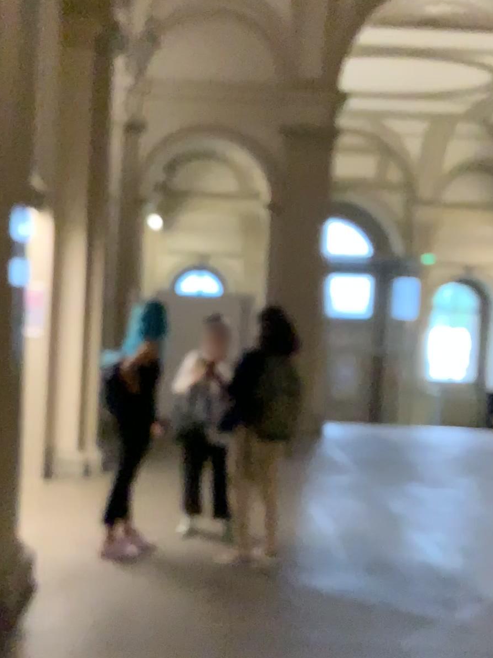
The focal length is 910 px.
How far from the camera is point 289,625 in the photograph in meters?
4.53

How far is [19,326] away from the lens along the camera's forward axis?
469 centimetres

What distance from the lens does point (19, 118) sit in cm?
468

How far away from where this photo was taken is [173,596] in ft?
16.0
